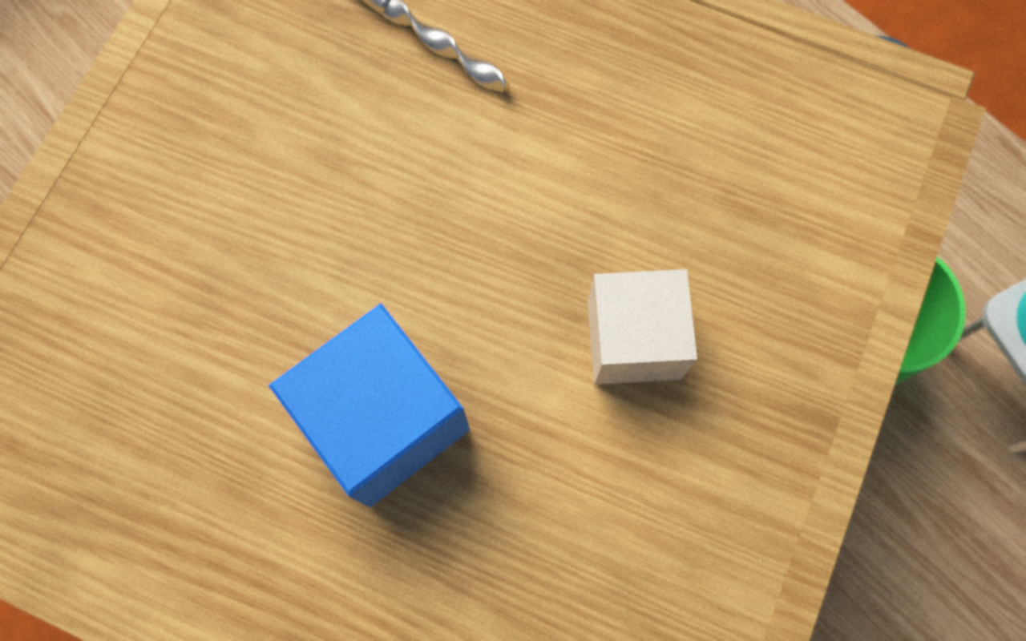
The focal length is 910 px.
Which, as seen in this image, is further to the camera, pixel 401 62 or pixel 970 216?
pixel 970 216

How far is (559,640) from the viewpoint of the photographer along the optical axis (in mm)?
294

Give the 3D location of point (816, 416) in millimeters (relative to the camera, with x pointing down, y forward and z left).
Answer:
(33, 314, -105)

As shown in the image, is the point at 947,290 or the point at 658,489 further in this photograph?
the point at 947,290

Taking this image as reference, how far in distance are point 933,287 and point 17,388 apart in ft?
1.603

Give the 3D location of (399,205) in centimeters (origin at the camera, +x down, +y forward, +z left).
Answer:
(-4.3, 33.7, 4.2)

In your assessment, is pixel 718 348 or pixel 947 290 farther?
pixel 947 290

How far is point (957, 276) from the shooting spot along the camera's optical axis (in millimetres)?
628

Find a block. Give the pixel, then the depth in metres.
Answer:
(371,406), 0.273 metres

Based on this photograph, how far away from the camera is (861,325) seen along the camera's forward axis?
0.323m

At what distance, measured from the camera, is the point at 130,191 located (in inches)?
13.34

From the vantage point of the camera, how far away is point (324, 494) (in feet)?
1.009

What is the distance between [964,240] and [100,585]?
0.580m

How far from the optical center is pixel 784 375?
0.318 metres

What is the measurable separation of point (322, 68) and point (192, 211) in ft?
0.245

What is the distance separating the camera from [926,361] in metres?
0.533

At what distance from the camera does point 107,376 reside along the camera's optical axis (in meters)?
0.319

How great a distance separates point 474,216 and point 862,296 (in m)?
0.143
